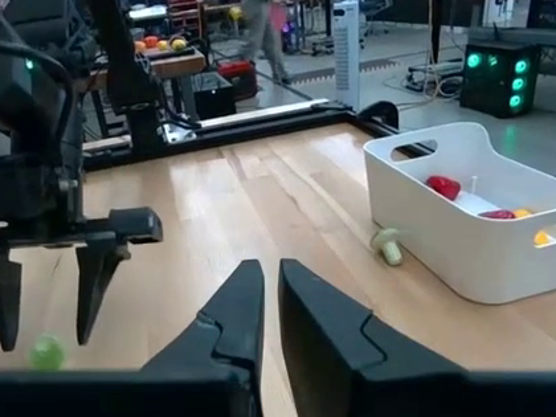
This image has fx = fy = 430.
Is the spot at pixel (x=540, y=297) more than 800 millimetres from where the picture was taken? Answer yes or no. no
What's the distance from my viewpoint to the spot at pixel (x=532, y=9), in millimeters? 3412 millimetres
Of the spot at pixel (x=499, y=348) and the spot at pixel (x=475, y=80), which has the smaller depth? the spot at pixel (x=499, y=348)
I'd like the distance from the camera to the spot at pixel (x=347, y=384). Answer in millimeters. 63 millimetres
